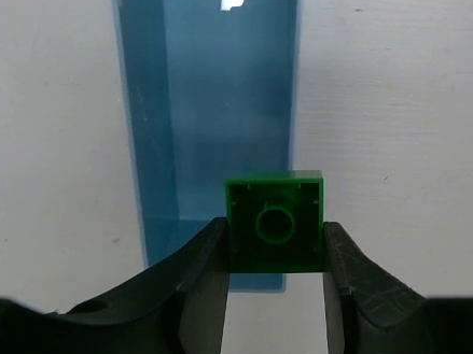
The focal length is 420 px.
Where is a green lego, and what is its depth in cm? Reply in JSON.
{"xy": [275, 216], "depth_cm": 14.3}
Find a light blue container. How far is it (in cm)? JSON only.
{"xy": [208, 16], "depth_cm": 22.9}
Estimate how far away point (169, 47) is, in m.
0.236
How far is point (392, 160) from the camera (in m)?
0.276
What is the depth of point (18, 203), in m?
0.280
